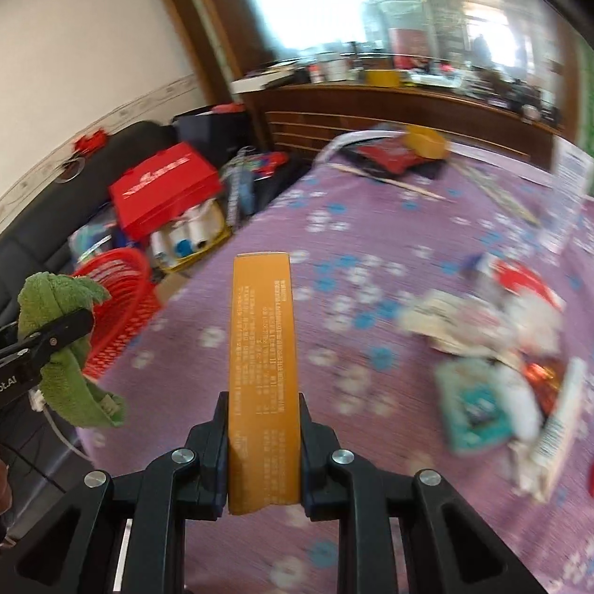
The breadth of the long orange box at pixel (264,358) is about 0.9 inches.
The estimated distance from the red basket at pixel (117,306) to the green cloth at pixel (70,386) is 12.2 inches.
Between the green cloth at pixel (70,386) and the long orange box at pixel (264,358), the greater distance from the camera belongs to the green cloth.
